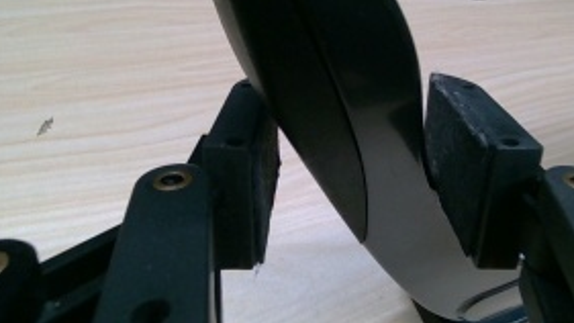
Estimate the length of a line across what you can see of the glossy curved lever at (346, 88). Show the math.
Physical size ≈ 2.8 cm
Opposite edges: (279, 122), (416, 54)
Size in pixels = √((416 - 279)² + (122 - 54)²) = 153 px
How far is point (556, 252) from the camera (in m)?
0.066
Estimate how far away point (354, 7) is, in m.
0.073
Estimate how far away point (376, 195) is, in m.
0.097
